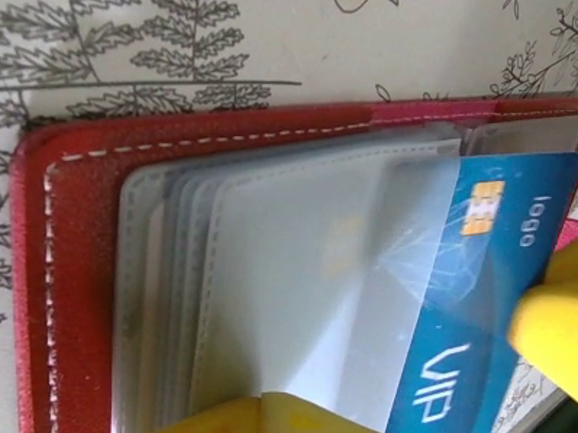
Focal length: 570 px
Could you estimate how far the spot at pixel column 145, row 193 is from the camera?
6.8 centimetres
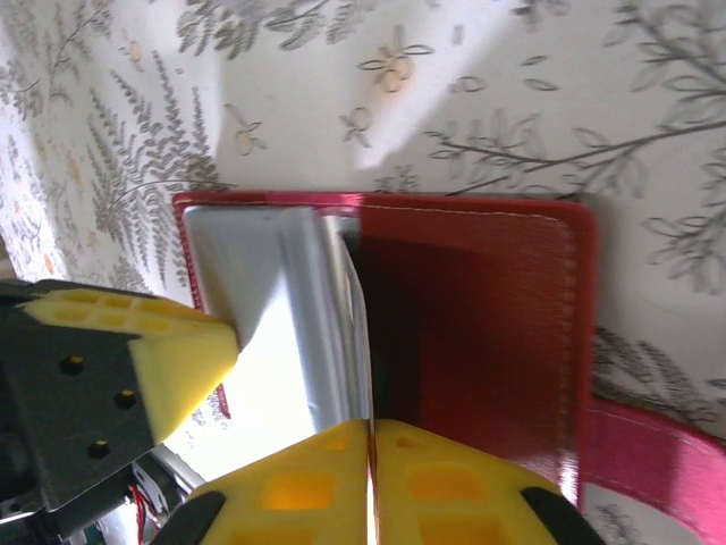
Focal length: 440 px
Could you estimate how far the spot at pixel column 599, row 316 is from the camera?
8.6 centimetres
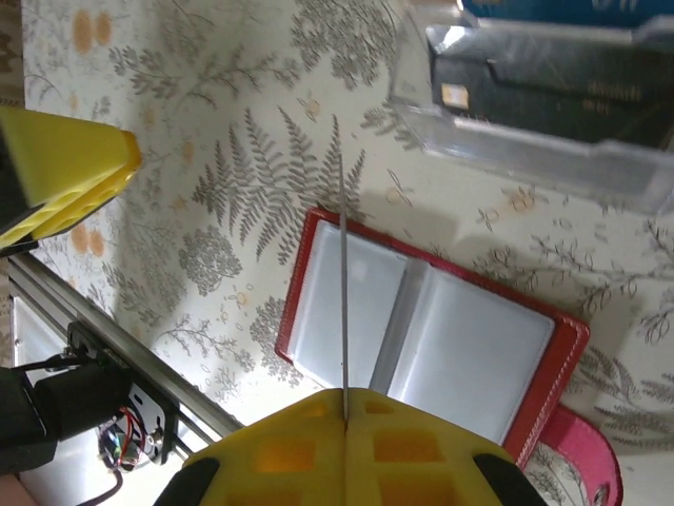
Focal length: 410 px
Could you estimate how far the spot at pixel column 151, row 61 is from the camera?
32.8 centimetres
